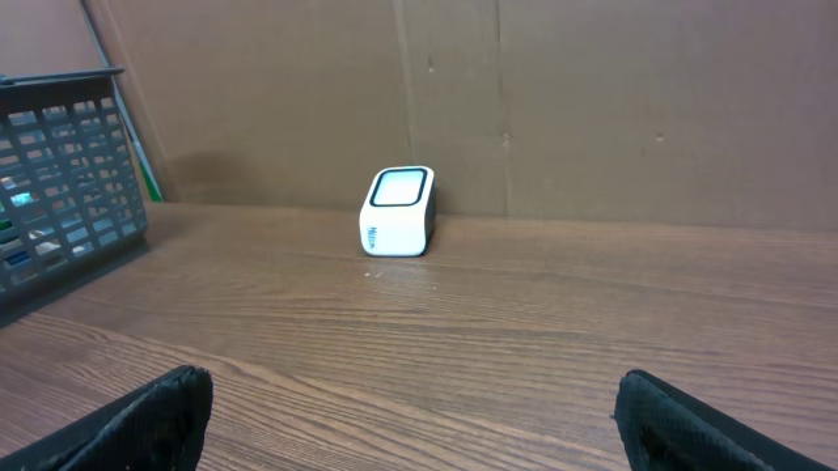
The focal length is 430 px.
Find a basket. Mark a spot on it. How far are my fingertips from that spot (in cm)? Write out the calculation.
Where the fingertips would meet: at (414, 389), depth ≈ 9.5 cm
Basket: at (71, 200), depth ≈ 57.0 cm
Forward = object depth - fingertip depth = 57.0 - 9.5 = 47.5 cm
Right of the fingertips ≈ -46.6 cm
Down from the fingertips ≈ -8.0 cm
Total distance = √(forward² + right² + down²) = √(47.5² + (-46.6)² + (-8.0)²) = 67.0 cm
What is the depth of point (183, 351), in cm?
43.7
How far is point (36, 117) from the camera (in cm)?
52.0
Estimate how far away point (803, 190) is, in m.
0.483
